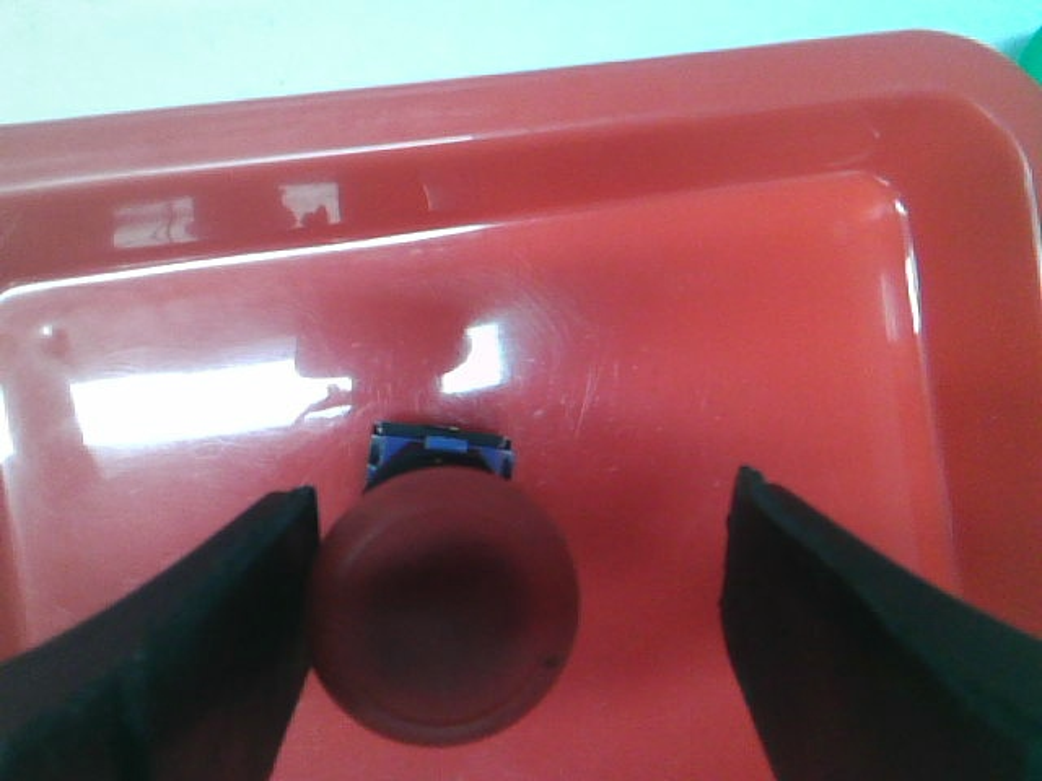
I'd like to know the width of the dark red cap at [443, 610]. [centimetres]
~3.7 centimetres
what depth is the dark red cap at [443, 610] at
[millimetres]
~109 millimetres
